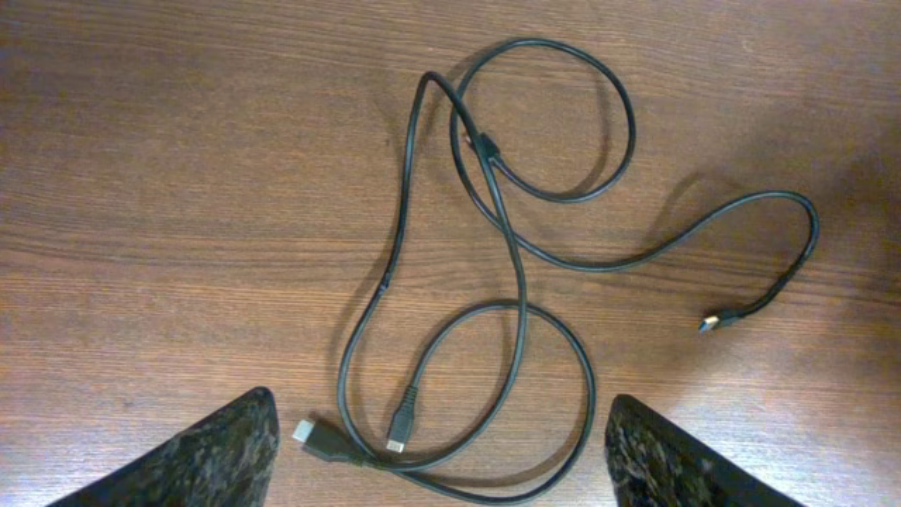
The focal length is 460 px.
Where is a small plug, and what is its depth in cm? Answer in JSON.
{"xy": [401, 421], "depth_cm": 32.3}
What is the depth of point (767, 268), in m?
0.373
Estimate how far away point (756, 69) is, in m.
0.399
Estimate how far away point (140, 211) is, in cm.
33.4
